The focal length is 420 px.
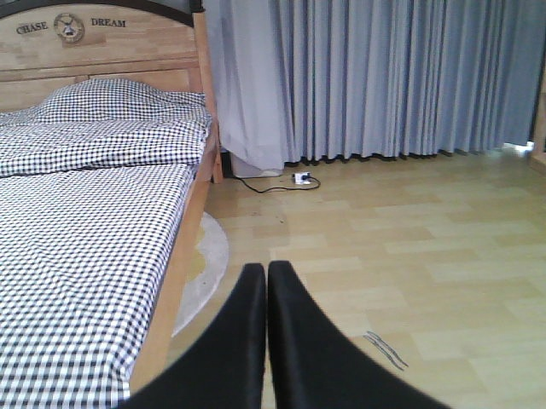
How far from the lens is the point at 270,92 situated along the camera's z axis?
2.36 m

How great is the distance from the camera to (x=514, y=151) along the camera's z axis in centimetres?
296.0

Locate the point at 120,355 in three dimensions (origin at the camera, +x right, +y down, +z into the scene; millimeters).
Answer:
(-255, 302, 757)

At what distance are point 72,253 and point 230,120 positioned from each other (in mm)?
1412

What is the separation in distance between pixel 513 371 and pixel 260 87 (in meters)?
1.70

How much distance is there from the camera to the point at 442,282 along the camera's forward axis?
1.66 m

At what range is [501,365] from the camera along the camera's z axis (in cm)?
127.5

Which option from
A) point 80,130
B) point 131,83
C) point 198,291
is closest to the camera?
point 198,291

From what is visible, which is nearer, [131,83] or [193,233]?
[193,233]

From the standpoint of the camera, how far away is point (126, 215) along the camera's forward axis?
3.539 feet

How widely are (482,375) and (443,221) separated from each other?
97.3 centimetres

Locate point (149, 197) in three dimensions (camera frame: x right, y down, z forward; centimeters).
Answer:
(-32.3, 3.2, 119.2)

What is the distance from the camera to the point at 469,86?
109.33 inches

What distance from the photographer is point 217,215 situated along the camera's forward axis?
2.09 metres

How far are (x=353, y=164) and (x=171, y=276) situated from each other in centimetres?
188.2

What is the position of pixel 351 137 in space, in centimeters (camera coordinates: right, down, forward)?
(54.7, -30.5, 268.0)

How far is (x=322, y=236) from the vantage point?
1.88 meters

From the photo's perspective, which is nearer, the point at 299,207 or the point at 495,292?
the point at 495,292

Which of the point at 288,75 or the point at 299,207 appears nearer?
the point at 299,207

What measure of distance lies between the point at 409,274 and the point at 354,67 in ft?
4.35

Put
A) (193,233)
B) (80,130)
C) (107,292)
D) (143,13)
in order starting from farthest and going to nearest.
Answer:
(143,13) → (80,130) → (193,233) → (107,292)

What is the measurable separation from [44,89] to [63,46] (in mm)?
279

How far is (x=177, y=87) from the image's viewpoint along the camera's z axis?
2166mm
